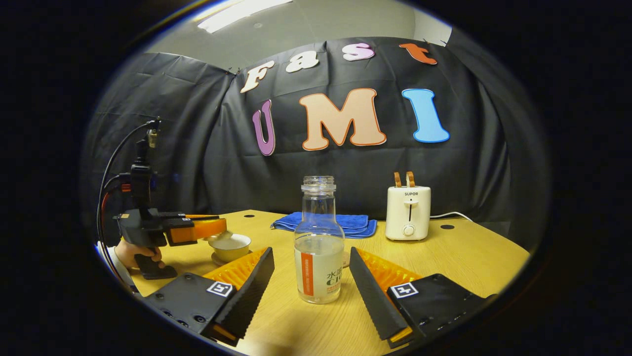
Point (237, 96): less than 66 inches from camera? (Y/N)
Y
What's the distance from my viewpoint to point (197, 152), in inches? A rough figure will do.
around 37 inches
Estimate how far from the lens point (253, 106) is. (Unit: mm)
around 870 millimeters
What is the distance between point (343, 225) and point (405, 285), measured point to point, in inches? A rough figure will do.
around 17 inches
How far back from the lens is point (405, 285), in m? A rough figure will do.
around 0.06 meters
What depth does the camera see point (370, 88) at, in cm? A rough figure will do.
around 57 centimeters
